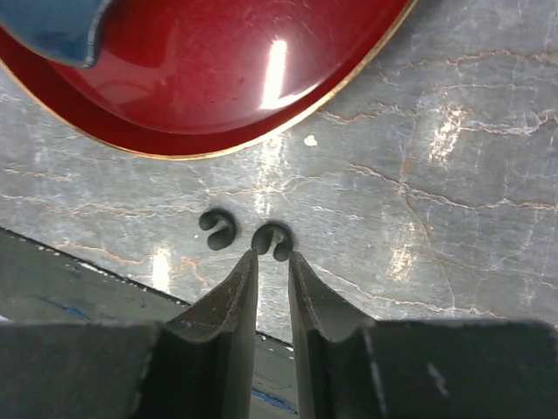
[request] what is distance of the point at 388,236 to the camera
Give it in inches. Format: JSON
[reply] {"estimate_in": 8}
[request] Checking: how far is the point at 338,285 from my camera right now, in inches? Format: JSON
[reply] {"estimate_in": 9}
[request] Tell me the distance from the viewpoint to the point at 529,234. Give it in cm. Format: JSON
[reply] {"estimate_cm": 17}
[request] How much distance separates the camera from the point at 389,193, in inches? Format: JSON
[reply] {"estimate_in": 7}
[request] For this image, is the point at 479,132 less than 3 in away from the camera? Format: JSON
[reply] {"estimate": false}
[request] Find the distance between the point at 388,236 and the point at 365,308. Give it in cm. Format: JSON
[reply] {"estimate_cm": 5}
